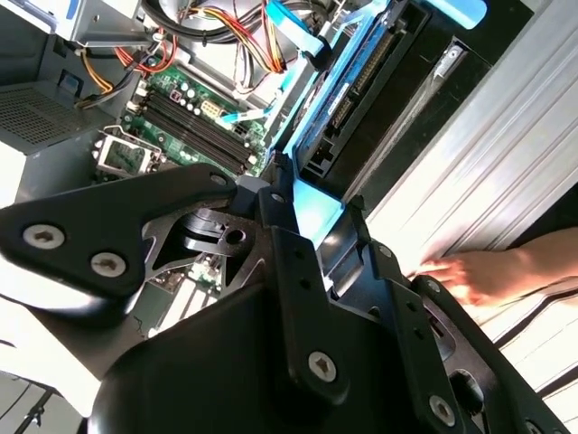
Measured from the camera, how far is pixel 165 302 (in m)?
0.458

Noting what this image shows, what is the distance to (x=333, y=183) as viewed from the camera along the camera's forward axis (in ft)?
0.503

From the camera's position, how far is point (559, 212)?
0.455 meters

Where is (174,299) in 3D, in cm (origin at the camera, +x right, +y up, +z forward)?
(-14.8, -11.1, 46.8)

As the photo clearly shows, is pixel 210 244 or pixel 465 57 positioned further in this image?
pixel 465 57

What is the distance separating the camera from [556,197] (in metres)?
0.438

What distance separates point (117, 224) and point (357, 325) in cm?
5.9

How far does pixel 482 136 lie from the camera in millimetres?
414

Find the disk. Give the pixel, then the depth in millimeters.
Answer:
(361,90), 140 millimeters

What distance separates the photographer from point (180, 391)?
5.6 cm

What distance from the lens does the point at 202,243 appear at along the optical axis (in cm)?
10.7

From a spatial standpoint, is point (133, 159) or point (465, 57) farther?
point (133, 159)

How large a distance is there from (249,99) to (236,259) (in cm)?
33.5

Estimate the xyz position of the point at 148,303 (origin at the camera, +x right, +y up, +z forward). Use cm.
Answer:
(-17.2, -10.9, 44.0)

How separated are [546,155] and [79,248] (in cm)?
49.8

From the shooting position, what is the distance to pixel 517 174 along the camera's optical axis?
430mm

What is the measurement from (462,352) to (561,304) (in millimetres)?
601

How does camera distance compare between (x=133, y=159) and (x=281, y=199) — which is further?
(x=133, y=159)
